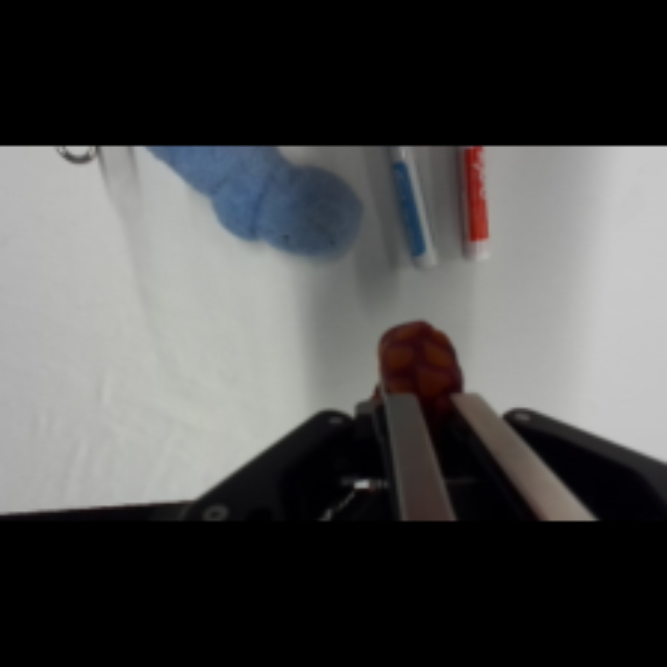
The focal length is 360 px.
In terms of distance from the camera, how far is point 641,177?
27.4 centimetres

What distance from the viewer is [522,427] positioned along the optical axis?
10.3 centimetres

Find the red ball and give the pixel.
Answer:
(415, 358)

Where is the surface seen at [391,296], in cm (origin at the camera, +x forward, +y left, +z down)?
(30.6, -4.8, -3.6)

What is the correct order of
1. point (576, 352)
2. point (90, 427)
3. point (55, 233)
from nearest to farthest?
point (55, 233), point (576, 352), point (90, 427)

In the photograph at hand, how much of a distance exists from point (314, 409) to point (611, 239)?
28.8cm

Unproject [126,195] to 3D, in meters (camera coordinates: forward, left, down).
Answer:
(0.282, 0.163, -0.112)

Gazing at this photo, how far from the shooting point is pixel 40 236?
11.52 inches

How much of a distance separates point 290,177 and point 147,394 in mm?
241

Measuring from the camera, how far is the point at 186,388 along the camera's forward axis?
13.23 inches

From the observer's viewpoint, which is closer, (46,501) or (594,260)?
(594,260)

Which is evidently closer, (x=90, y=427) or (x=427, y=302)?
(x=427, y=302)

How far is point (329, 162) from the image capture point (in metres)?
0.273

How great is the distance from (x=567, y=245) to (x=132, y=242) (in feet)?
1.158

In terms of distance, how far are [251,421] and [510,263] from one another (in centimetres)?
27.1

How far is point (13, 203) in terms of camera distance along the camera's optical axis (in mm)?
284

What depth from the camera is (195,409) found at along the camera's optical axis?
343mm

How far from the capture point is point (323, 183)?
0.231m
